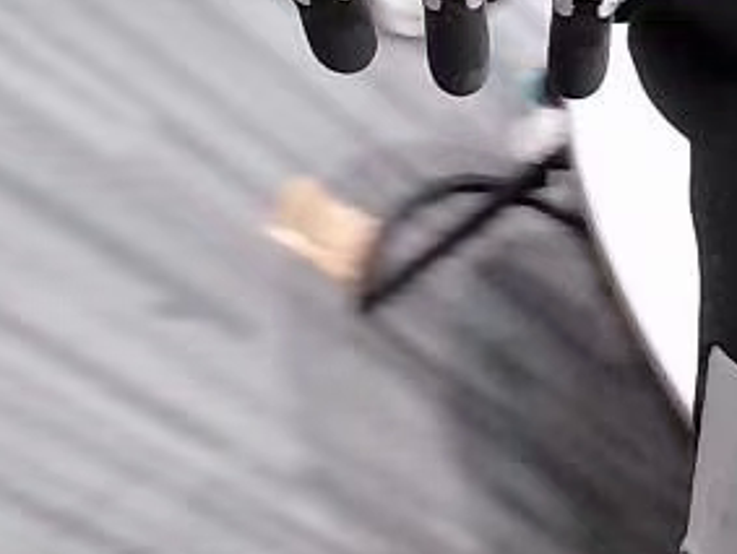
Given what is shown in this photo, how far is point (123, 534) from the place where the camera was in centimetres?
68.9

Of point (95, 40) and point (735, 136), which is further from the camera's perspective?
point (95, 40)

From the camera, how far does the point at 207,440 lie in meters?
0.767

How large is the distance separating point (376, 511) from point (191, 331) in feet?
0.836

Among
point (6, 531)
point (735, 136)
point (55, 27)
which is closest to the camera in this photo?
point (735, 136)

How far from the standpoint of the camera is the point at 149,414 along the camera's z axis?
0.751m

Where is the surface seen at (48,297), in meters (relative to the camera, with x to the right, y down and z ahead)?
(-0.264, 0.018, 0.749)

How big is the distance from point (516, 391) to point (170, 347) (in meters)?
0.427

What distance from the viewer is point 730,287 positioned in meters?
0.075

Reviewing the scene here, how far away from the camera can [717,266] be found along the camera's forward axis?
0.076 metres

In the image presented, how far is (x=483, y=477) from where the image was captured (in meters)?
0.908

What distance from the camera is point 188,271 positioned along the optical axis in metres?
0.839

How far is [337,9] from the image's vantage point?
0.526 ft

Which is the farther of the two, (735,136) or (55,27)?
(55,27)

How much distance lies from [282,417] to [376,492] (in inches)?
4.90

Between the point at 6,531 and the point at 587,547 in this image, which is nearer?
the point at 6,531

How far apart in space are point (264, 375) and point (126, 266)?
163 millimetres

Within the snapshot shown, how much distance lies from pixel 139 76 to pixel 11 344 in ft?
1.118

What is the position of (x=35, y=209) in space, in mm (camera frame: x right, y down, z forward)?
(-287, -60, 786)

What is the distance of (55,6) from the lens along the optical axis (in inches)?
35.84

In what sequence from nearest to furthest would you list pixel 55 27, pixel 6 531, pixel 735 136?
pixel 735 136 < pixel 6 531 < pixel 55 27

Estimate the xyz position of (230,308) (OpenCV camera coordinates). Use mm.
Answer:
(-133, 32, 845)

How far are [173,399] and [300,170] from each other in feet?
1.074
